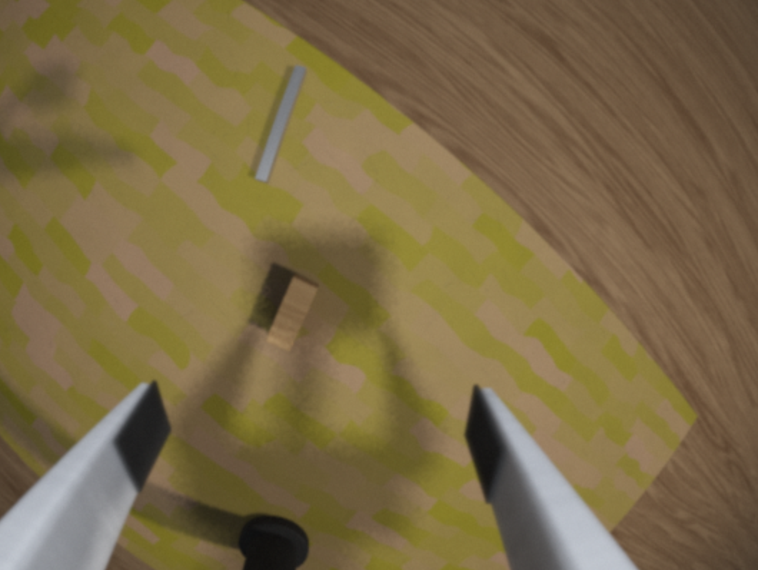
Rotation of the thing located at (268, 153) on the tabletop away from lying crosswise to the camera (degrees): 73
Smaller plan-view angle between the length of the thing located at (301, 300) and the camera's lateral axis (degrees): 65
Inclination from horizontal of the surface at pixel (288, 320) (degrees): 0
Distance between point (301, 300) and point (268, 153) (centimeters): 15
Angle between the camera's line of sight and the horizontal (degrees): 81
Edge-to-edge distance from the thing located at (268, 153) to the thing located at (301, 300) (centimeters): 10
